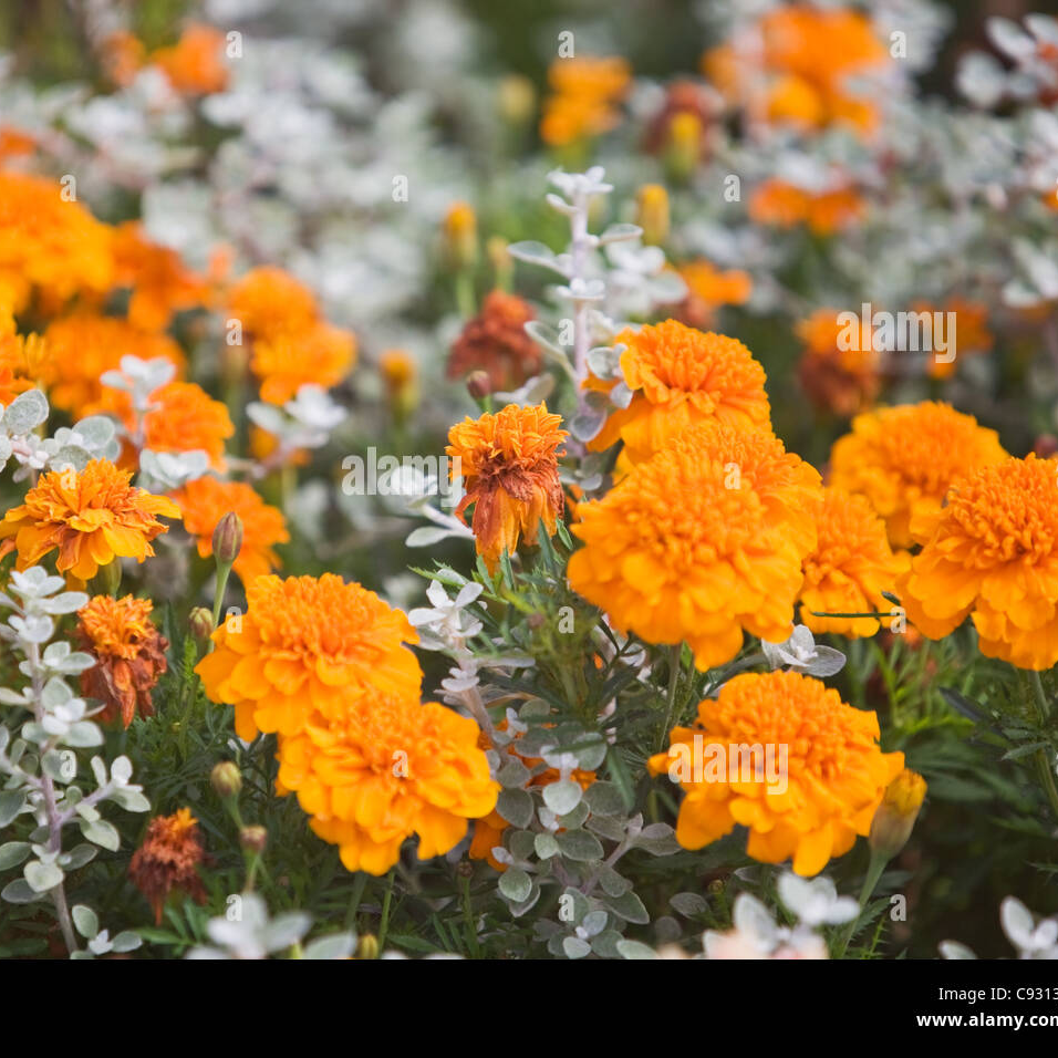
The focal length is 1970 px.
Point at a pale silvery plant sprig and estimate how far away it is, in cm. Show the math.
Pixel: (48, 750)
Edge pixels: (37, 566), (69, 948)
Apparent span = √((69 - 37)² + (948 - 566)²) = 383 px
Physical span ≈ 9.7 cm
Distance = focal length × physical span / apparent span = 1970 × 9.7 / 383 = 49.9 cm
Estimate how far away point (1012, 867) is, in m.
0.592
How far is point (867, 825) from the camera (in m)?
0.486
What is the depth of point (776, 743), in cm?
47.9
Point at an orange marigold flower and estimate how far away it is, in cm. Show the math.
Pixel: (804, 779)
Edge pixels: (651, 759), (895, 776)
Apparent span = √((895 - 651)² + (776 - 759)²) = 245 px
Physical span ≈ 6.0 cm
Distance = focal length × physical span / apparent span = 1970 × 6.0 / 245 = 48.2 cm
